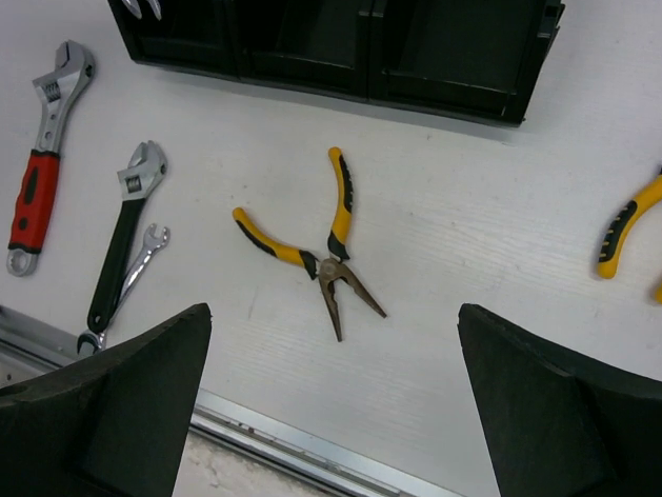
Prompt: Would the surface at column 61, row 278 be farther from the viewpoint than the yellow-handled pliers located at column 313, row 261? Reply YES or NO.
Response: YES

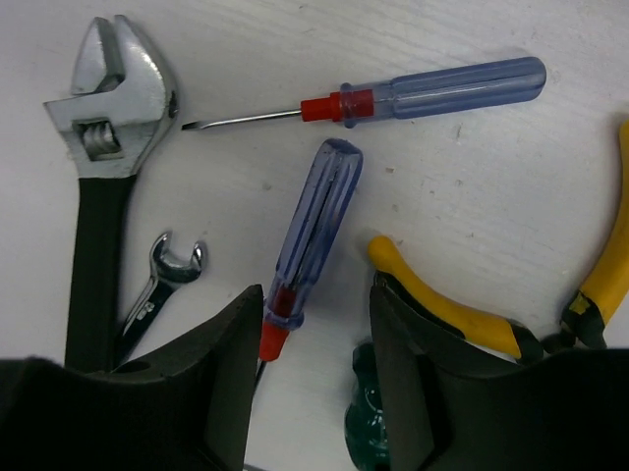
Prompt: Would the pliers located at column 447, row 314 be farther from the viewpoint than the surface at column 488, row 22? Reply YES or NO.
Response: YES

